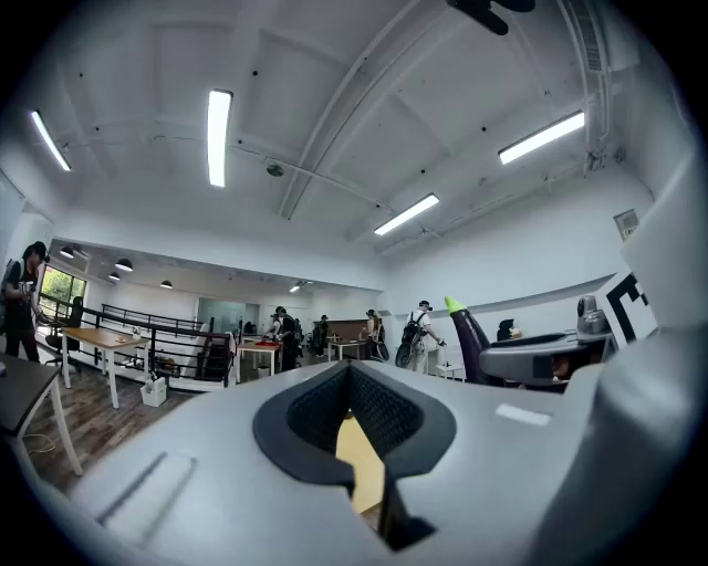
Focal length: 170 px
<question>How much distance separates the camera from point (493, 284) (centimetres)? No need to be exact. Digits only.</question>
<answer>258</answer>
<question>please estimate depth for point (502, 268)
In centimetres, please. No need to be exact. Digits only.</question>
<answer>246</answer>
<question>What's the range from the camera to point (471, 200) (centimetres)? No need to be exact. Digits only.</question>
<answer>271</answer>
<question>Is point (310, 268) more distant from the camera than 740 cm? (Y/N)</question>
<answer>N</answer>
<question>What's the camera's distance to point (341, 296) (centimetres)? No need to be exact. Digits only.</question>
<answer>661</answer>
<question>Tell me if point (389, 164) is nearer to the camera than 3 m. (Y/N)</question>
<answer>Y</answer>
